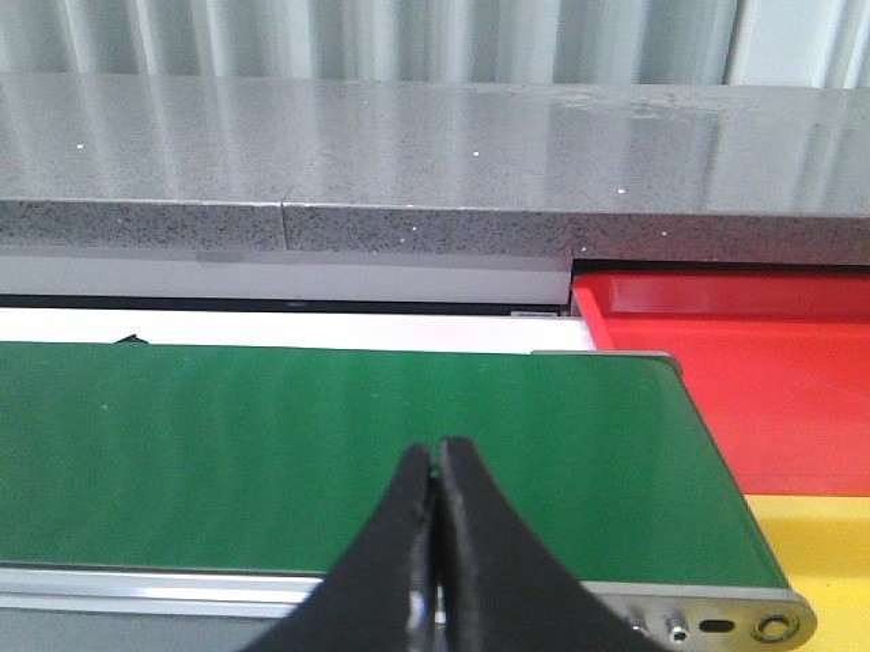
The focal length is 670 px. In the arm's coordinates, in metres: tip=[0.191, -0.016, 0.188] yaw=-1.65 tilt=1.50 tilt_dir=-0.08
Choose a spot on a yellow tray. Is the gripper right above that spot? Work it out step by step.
Yellow tray: at (817, 535)
Where the gripper would land: below the image
Offset right in the image ≈ 0.177 m
Offset up in the image ≈ 0.150 m
Image right, in the arm's axes = (cos(yaw), sin(yaw)) = (cos(-1.65), sin(-1.65)) = (-0.079, -0.997)
Image up, in the arm's axes = (-sin(yaw), cos(yaw)) = (0.997, -0.079)
Move = offset right × image right + offset up × image up = 0.177 × (-0.079, -0.997) + 0.150 × (0.997, -0.079) = (0.136, -0.188) m
Goal = tip + move = (0.191, -0.016) + (0.136, -0.188) = (0.327, -0.204) m
Distance to move = √(0.136² + (-0.188)²) = 0.232 m
Lined up (within 0.02 m)? 0.232 ≥ 0.02, so no
